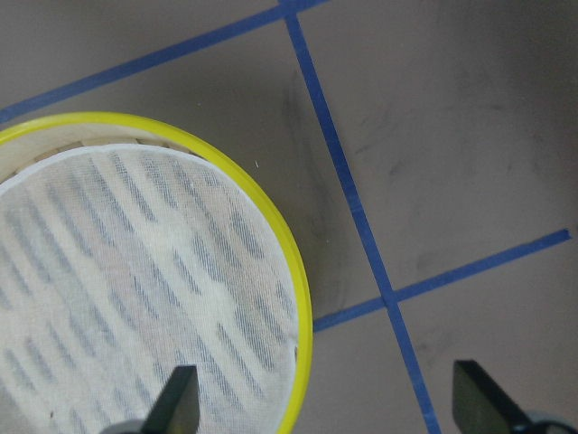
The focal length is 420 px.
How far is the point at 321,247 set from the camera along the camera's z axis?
0.33 metres

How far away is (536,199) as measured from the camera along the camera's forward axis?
0.33 meters

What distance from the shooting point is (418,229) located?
0.33 m

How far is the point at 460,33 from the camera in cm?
32.0

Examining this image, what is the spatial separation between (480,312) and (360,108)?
7.45 inches

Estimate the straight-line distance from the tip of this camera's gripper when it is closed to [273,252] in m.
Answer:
0.09

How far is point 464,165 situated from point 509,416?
24.8 centimetres

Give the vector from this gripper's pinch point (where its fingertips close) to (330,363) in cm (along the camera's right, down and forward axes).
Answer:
(1.9, 6.0, 17.6)

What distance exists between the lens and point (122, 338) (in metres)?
0.24

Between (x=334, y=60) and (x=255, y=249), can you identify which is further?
(x=334, y=60)

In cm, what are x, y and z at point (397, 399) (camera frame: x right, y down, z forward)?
(8.4, 15.0, 33.9)

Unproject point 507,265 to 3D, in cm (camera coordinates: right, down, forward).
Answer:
(17.0, 4.1, 33.4)

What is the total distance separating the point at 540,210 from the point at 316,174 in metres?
0.18

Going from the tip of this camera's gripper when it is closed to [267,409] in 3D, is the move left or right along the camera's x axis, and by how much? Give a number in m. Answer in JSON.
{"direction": "left", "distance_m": 0.026}

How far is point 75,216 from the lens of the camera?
0.784ft

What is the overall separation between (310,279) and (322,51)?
177mm

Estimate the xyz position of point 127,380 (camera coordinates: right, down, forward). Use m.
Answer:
(-0.096, 0.096, 0.241)

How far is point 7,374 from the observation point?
0.24 m

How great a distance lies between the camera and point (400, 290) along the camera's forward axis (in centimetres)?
33.3

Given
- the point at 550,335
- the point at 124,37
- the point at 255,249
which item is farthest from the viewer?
the point at 550,335

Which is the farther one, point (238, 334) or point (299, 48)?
point (299, 48)

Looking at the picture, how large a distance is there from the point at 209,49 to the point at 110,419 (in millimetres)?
259

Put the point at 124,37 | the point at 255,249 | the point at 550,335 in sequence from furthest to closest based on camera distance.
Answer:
the point at 550,335 > the point at 124,37 > the point at 255,249

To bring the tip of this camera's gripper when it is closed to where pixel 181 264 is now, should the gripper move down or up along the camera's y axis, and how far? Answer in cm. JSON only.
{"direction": "up", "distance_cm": 3.1}

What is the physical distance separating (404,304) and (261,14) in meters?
0.25

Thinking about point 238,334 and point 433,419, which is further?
point 433,419

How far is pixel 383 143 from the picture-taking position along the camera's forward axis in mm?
325
